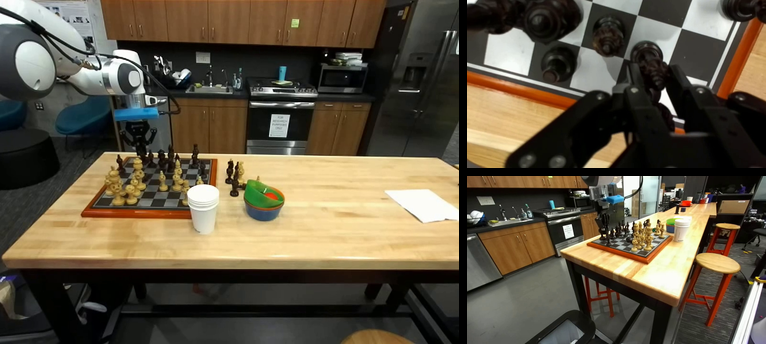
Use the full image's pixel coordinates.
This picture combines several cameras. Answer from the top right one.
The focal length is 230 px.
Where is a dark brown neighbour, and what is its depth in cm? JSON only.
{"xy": [608, 36], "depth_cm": 14.7}
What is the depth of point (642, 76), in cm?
16.2
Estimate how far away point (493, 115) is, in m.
0.236
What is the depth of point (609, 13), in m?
0.195
